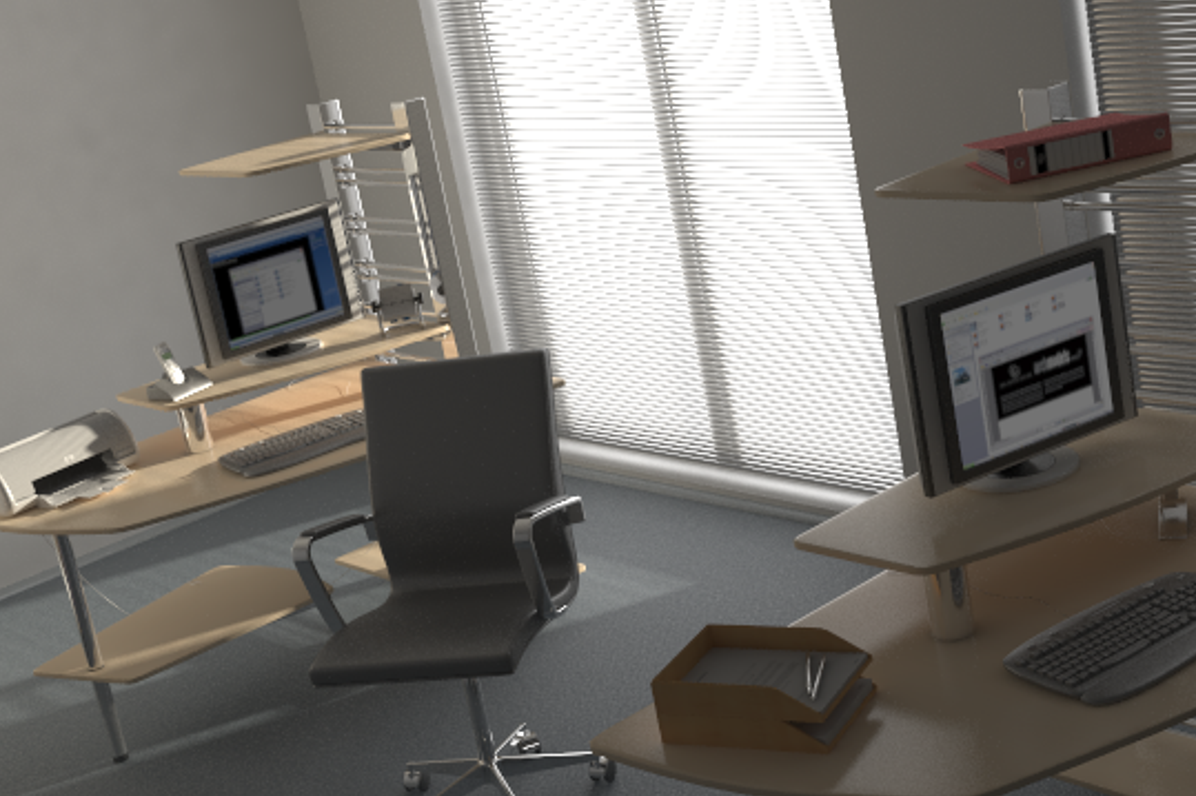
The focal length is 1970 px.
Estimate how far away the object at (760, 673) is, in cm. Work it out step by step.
Edges: (663, 667), (856, 680)
True span ≈ 32.8 cm
Apparent span = sqrt((856 - 663)^2 + (680 - 667)^2) = 193 px
Distance from the camera = focal length * true span / apparent span = 1970 * 32.8 / 193 = 334.8 cm
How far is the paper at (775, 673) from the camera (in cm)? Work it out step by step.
Edges: (683, 676), (852, 685)
True span ≈ 28.7 cm
Apparent span = sqrt((852 - 683)^2 + (685 - 676)^2) = 169 px
Distance from the camera = focal length * true span / apparent span = 1970 * 28.7 / 169 = 334.6 cm
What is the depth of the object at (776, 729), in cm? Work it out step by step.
Edges: (659, 730), (871, 697)
True span ≈ 36.6 cm
Apparent span = sqrt((871 - 659)^2 + (730 - 697)^2) = 215 px
Distance from the camera = focal length * true span / apparent span = 1970 * 36.6 / 215 = 335.4 cm
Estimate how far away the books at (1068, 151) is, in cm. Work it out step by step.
Edges: (973, 164), (1170, 122)
True span ≈ 38.5 cm
Apparent span = sqrt((1170 - 973)^2 + (164 - 122)^2) = 201 px
Distance from the camera = focal length * true span / apparent span = 1970 * 38.5 / 201 = 377.3 cm
